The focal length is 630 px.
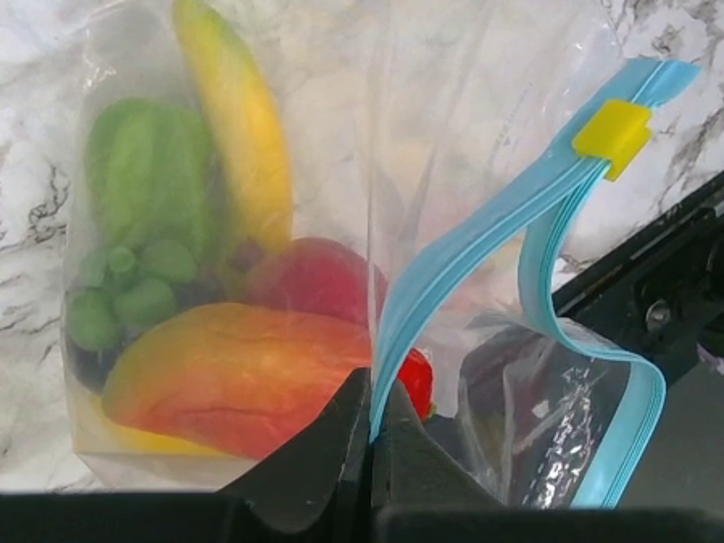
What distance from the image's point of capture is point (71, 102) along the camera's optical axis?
297 mm

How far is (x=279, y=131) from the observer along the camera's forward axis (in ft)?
1.09

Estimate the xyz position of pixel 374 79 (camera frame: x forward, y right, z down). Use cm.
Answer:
(35.7, 0.8, -10.6)

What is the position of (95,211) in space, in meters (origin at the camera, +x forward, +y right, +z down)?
(0.304, -0.124, -0.027)

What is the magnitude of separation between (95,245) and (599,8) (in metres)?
0.35

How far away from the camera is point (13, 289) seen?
0.30 meters

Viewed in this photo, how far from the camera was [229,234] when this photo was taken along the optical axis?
31.6 cm

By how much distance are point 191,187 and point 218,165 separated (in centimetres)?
1.7

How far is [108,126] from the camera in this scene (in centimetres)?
30.0

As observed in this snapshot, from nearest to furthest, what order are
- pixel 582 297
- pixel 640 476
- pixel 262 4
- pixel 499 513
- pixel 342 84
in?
pixel 499 513
pixel 262 4
pixel 342 84
pixel 582 297
pixel 640 476

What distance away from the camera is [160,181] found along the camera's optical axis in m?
0.31

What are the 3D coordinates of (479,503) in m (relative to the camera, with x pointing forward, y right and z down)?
(0.074, 0.014, 0.028)

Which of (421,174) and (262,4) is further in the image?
(421,174)

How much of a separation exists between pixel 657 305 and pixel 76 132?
1.412 feet

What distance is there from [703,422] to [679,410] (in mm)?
46

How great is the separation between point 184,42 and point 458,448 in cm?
28.7

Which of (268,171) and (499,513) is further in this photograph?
(268,171)

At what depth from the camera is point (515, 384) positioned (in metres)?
0.43

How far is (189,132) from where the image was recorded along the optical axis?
31.1 centimetres

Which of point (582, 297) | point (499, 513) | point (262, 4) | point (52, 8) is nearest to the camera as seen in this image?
point (499, 513)

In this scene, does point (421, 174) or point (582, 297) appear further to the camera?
point (582, 297)

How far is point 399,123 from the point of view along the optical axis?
0.36 m

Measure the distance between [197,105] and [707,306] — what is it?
1.462 ft
